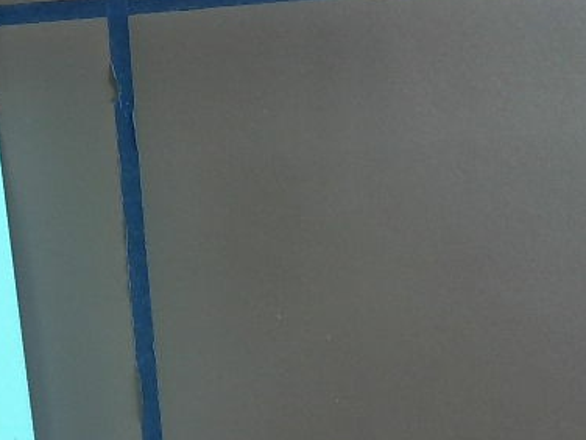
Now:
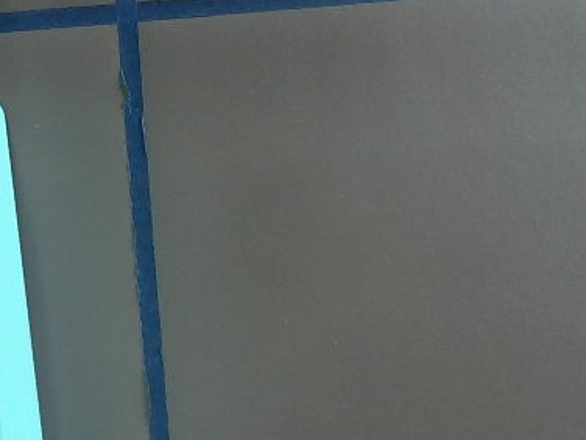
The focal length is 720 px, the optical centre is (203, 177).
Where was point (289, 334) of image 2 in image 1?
[281, 329]
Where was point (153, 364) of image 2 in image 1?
[145, 360]
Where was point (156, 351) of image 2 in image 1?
[148, 347]
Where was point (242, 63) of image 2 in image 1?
[233, 56]
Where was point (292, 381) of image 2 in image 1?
[285, 376]
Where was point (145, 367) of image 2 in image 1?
[137, 363]
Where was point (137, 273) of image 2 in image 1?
[129, 269]
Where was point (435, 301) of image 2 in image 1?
[429, 295]
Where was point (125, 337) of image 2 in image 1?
[117, 333]
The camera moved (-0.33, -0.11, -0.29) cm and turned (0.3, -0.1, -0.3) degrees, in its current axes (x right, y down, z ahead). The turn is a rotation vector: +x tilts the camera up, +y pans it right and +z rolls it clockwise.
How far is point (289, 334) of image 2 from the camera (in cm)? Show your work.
In image 1: (281, 329)
Lens distortion: small
With the camera's turn undone = (281, 329) rotated by (-0.3, 0.1, 0.3) degrees = (282, 333)
Shift in x = 282 - 289 = -7 px, too small to triangulate
Depth by eye ≈ 36.6 cm
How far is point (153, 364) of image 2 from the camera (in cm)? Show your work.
In image 1: (145, 360)
Lens distortion: small
With the camera's turn undone = (145, 360) rotated by (-0.3, 0.1, 0.3) degrees = (145, 364)
Shift in x = 145 - 153 = -8 px, too small to triangulate
Depth by eye ≈ 36.5 cm
